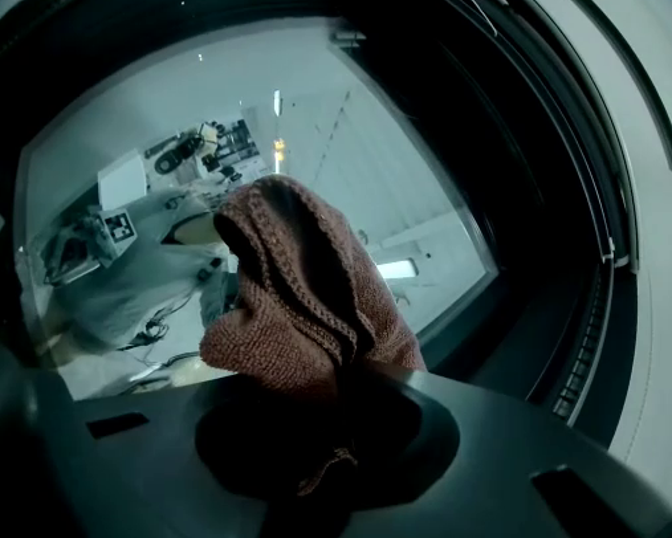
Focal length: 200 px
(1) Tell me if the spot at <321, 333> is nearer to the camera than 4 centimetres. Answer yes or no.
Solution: No.
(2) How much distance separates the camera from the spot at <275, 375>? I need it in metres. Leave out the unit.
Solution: 0.065
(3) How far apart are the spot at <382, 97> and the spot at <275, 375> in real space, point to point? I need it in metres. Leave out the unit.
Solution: 0.518
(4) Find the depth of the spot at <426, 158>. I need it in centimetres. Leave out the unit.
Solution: 34.8
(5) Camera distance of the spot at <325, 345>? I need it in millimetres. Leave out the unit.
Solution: 77
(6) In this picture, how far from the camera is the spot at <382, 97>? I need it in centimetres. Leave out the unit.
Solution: 35.0
